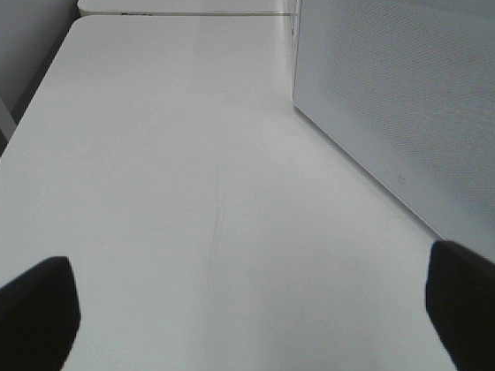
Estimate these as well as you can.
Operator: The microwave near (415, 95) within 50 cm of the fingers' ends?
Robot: Yes
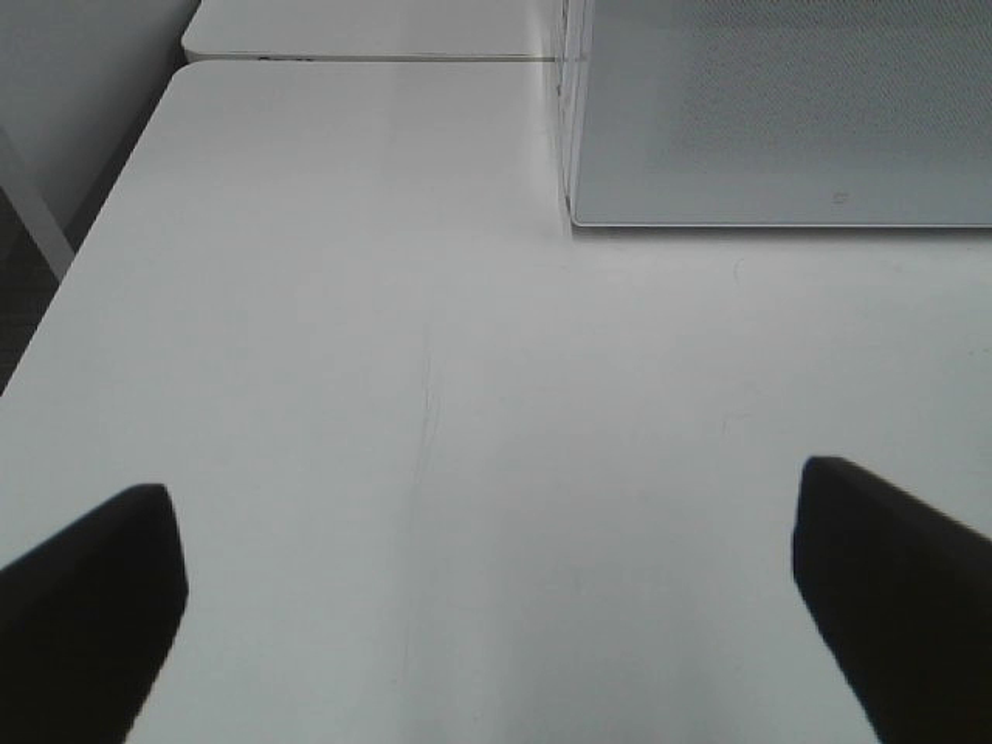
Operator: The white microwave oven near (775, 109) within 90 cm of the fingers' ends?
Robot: Yes
